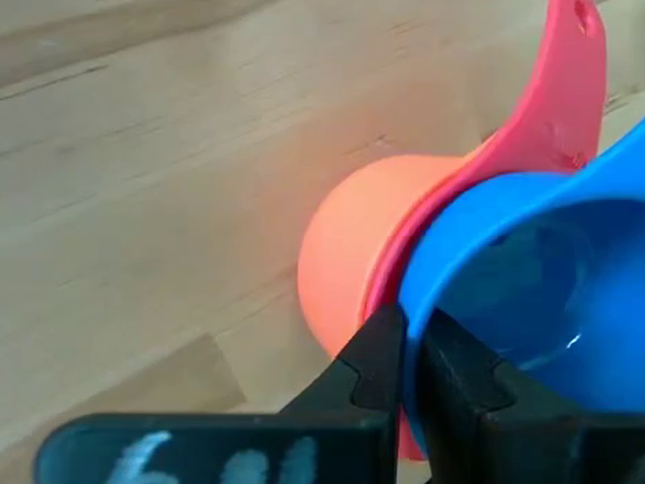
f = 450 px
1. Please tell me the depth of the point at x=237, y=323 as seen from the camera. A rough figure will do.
15 cm
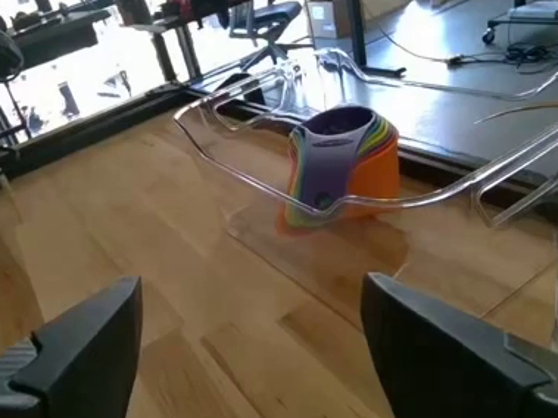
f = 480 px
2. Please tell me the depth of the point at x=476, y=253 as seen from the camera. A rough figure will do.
34 cm
